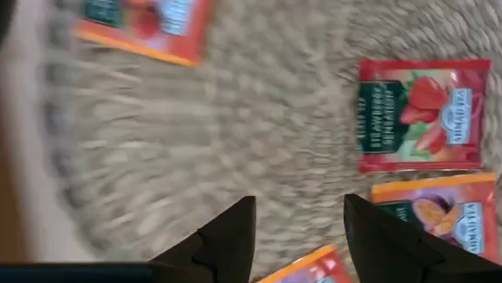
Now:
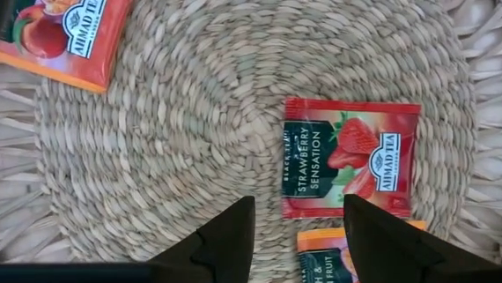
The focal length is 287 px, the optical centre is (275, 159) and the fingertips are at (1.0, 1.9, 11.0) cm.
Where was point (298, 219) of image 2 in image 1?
[371, 174]
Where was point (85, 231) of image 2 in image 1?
[184, 189]
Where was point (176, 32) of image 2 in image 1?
[255, 7]
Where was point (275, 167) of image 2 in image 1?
[349, 126]
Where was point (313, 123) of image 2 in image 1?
[385, 83]
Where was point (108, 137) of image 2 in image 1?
[198, 106]
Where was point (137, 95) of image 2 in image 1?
[223, 68]
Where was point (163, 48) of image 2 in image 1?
[244, 23]
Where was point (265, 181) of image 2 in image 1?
[340, 140]
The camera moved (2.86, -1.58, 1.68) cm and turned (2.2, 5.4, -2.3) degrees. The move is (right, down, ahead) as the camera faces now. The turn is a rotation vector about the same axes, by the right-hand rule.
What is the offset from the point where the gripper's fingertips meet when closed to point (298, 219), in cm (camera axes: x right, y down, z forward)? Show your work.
Same point in image 1: (371, 174)
Lens distortion: small
With the camera's turn undone = (371, 174) rotated by (-2.2, -5.4, 2.3) degrees = (341, 188)
Parallax in x = 341 − 298 = 43 px
Pixels from centre = 341 − 275 = 66 px
Depth = (focal length × move right − pixels from centre × move ahead) / parallax = (287 × 2.86 − 66 × 1.68) / 43 = (820.82 − 110.88) / 43 = 709.94 / 43 = 16.5 cm
Right of the camera = (x − centre x) × depth / focal length = (298 − 275) × 16.5 / 287 = 1.3 cm
Down from the camera = (y − centre y) × depth / focal length = (219 − 159) × 16.5 / 287 = 3.4 cm
Offset = (right, down, depth) − fingertips = (1.3, 3.4, 16.5) − (1.0, 1.9, 11.0) = (0.3, 1.5, 5.5) cm
If I closed now, would that point be between the fingertips? no
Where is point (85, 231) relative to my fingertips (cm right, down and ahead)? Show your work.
Same point in image 1: (184, 189)
Lens distortion: small
With the camera's turn undone = (184, 189) rotated by (-2.2, -5.4, 2.3) degrees = (151, 197)
Parallax in x = 151 − 85 = 66 px
Pixels from centre = 151 − 275 = -124 px
Depth = (focal length × move right − pixels from centre × move ahead) / parallax = (287 × 2.86 − (-124) × 1.68) / 66 = (820.82 − (-208.32)) / 66 = 1029.14 / 66 = 15.6 cm
Right of the camera ≈ -10.5 cm
Down from the camera ≈ 4.0 cm
Offset = (right, down, depth) − fingertips = (-10.5, 4.0, 15.6) − (1.0, 1.9, 11.0) = (-11.5, 2.1, 4.6) cm
If I closed now, would that point be between the fingertips? no
